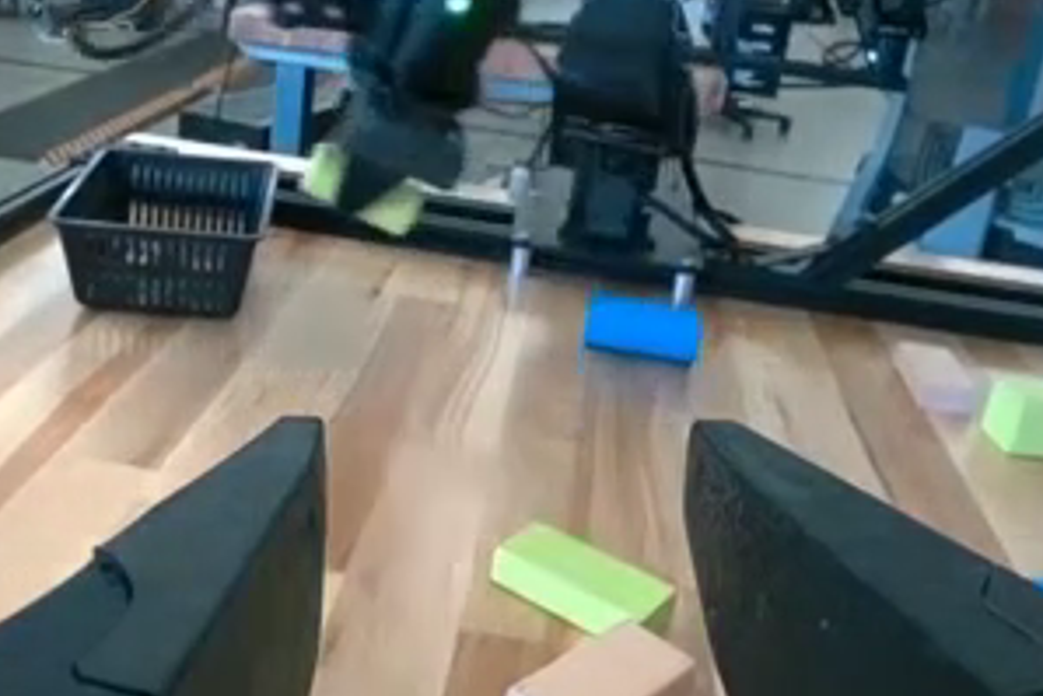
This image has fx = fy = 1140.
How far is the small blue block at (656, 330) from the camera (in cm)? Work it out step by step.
Actual span: about 6.4 cm
Edge pixels: (586, 319), (700, 338)
Apparent span = sqrt((700 - 586)^2 + (338 - 319)^2) = 116 px
Depth = focal length * actual span / apparent span = 1140 * 6.4 / 116 = 62.9 cm
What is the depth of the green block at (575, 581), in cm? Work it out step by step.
Actual span: about 6.6 cm
Edge pixels: (499, 545), (663, 624)
Apparent span = sqrt((663 - 499)^2 + (624 - 545)^2) = 182 px
Depth = focal length * actual span / apparent span = 1140 * 6.6 / 182 = 41.3 cm
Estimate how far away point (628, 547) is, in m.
0.458
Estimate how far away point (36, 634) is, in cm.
6.5
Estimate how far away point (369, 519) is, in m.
0.457
